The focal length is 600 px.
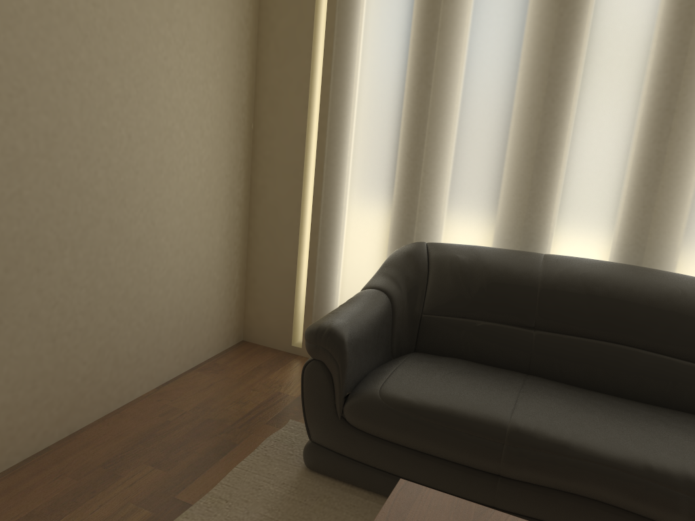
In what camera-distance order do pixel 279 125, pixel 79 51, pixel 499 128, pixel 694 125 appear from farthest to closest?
1. pixel 279 125
2. pixel 499 128
3. pixel 694 125
4. pixel 79 51

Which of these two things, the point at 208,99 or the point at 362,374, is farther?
the point at 208,99

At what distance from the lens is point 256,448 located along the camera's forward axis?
8.66ft

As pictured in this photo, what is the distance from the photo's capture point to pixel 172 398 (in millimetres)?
3004

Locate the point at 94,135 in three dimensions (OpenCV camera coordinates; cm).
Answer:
(-103, -51, 244)

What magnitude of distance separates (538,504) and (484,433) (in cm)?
30

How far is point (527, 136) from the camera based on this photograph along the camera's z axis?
2.87 metres

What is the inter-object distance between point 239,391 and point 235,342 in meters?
0.63

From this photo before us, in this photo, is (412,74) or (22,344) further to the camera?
(412,74)

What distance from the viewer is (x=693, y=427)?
2.18 metres

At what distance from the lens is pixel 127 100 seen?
2574mm

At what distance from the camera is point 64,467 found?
239cm

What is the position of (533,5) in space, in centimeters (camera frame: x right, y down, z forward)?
(85, -117, 275)

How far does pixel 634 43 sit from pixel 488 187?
0.88 meters

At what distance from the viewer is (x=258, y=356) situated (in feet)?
11.8

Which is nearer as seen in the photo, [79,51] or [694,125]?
[79,51]

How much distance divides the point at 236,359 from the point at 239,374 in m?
0.21

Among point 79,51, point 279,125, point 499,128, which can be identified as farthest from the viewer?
point 279,125

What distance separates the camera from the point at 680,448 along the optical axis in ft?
6.63

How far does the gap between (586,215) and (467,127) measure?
71cm

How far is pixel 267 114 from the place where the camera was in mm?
3434

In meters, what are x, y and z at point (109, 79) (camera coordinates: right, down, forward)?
(-0.97, -0.74, 2.47)

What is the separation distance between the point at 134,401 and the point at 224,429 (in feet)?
1.69
